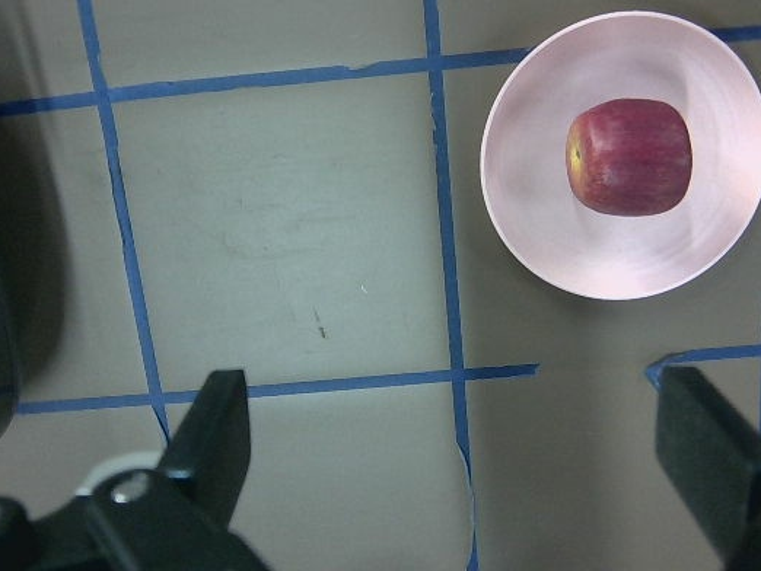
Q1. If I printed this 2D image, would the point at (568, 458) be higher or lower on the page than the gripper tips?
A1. Lower.

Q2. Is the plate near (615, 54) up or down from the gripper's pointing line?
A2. Up.

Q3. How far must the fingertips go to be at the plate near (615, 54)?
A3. 0.366 m.

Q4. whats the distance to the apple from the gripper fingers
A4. 0.292 m.

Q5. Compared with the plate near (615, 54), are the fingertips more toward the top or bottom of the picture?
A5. Bottom.

